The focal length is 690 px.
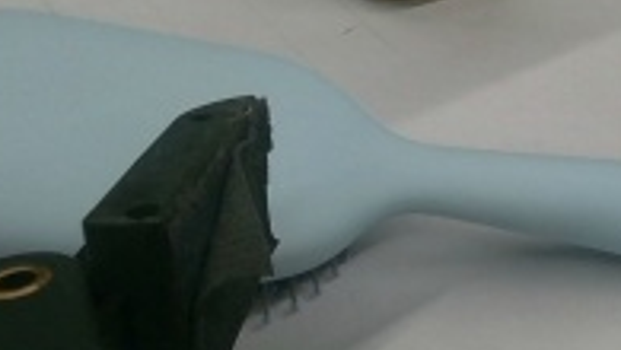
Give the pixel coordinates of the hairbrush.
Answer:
[68,138]

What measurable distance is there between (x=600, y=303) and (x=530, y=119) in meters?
0.074

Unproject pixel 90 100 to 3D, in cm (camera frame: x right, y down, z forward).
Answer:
(-4.7, -1.6, 16.0)

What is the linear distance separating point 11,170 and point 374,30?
0.483 ft

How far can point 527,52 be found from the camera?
25.3 cm

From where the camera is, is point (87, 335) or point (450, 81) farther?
point (450, 81)

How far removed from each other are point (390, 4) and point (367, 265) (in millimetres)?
124

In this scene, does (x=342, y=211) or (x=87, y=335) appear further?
(x=342, y=211)

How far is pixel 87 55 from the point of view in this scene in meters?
0.169

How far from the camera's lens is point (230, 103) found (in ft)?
0.367

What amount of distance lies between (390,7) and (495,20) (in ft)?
0.136

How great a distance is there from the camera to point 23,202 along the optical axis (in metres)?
0.143

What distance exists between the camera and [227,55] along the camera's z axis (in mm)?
180

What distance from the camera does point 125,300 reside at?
0.263 ft

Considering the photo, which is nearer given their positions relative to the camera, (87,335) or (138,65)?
(87,335)

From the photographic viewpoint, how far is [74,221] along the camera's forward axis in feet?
0.468

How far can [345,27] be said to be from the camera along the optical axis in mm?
257

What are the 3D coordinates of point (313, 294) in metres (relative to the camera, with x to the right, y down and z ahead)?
(0.001, 0.030, 0.178)
